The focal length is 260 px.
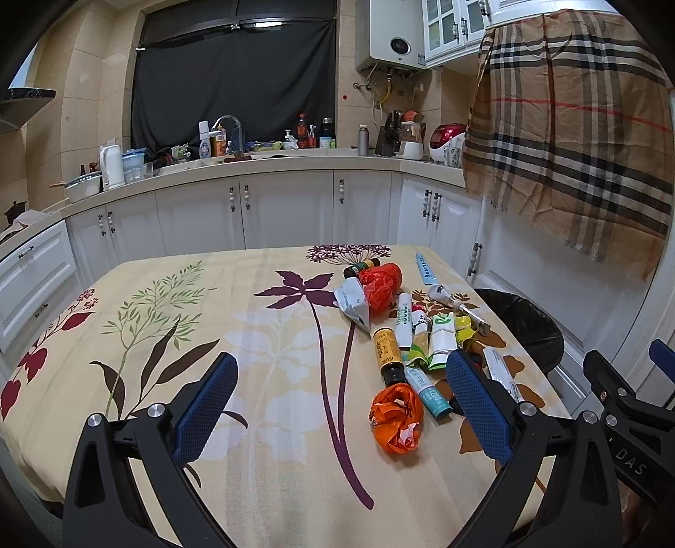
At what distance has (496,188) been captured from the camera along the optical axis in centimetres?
58.2

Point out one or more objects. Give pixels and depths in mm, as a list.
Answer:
- floral tablecloth [169,337]: 271 mm

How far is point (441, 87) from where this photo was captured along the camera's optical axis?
3.780 feet

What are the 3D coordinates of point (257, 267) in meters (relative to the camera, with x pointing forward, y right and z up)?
(0.452, -0.151, 0.028)

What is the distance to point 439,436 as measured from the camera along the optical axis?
17.9 centimetres

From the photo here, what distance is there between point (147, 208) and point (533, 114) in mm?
1511

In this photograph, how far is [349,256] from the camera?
0.497 m

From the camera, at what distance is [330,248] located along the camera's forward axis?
1.728 ft

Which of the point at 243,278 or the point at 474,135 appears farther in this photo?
the point at 474,135

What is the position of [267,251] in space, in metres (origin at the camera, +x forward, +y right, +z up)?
(0.518, -0.153, 0.064)

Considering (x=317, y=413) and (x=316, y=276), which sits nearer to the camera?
(x=317, y=413)

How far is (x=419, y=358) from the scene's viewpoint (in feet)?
0.789

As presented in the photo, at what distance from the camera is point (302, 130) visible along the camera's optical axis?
59.23 inches

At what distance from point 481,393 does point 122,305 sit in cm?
48.9

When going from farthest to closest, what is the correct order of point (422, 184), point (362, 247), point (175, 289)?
point (422, 184)
point (362, 247)
point (175, 289)

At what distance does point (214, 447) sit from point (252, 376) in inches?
3.46

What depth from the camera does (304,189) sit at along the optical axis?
113.9cm

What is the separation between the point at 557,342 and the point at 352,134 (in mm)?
1653
